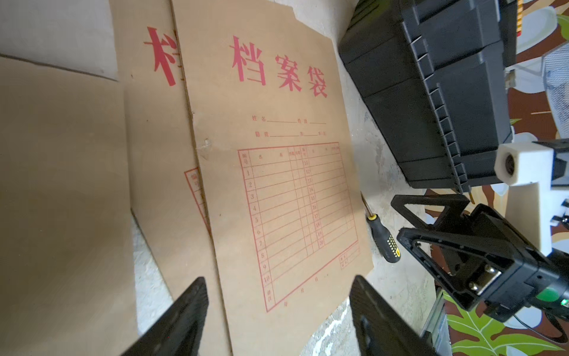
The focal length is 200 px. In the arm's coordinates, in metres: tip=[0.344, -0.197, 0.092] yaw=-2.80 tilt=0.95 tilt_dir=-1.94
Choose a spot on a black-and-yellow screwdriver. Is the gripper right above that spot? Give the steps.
Black-and-yellow screwdriver: pixel (383, 240)
Going straight down, the gripper lands at: (211, 261)
Offset right in the image ~ 0.288 m
Offset up in the image ~ -0.007 m (measured parallel to the ground, though from here the point appears above the landing spot)
Image right, in the arm's axes = (cos(yaw), sin(yaw)) = (cos(-2.80), sin(-2.80)) = (-0.942, -0.335)
Image up, in the arm's axes = (-sin(yaw), cos(yaw)) = (0.335, -0.942)
Move = offset right * image right + offset up * image up = 0.288 * (-0.942, -0.335) + (-0.007) * (0.335, -0.942) = (-0.274, -0.090) m
Goal = tip + move = (0.344, -0.197) + (-0.274, -0.090) = (0.070, -0.287) m
Distance to move = sqrt((-0.274)**2 + (-0.090)**2) = 0.288 m
Lined up (within 0.02 m)? 0.288 >= 0.02, so no
